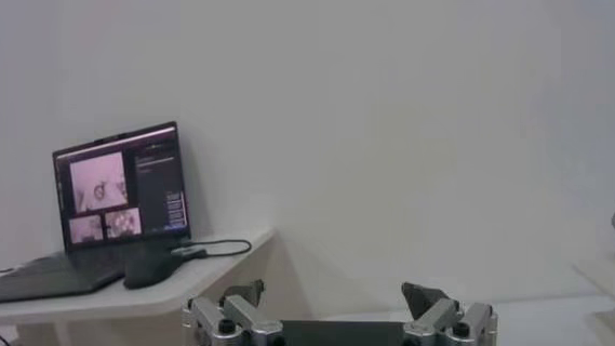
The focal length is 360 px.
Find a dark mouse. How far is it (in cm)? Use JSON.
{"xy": [149, 271], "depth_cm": 51.0}
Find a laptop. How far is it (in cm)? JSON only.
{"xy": [118, 173], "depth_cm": 80.7}
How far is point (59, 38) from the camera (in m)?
0.839
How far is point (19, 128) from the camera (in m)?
0.904
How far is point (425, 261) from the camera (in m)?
0.683
